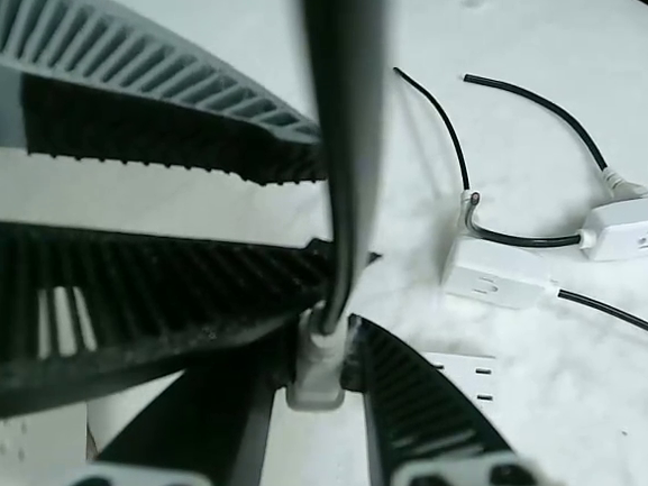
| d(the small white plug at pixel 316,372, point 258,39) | 13.4 inches |
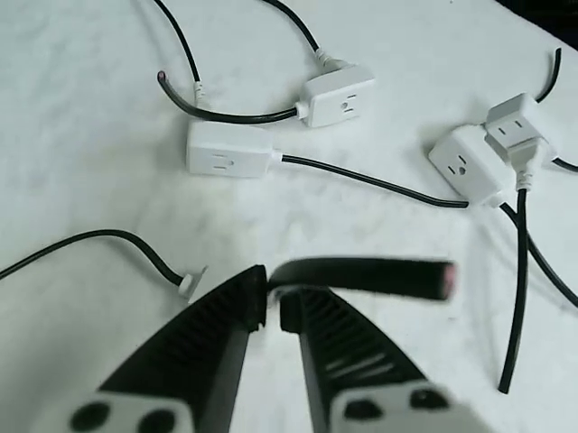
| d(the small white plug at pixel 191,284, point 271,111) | 5.1 inches |
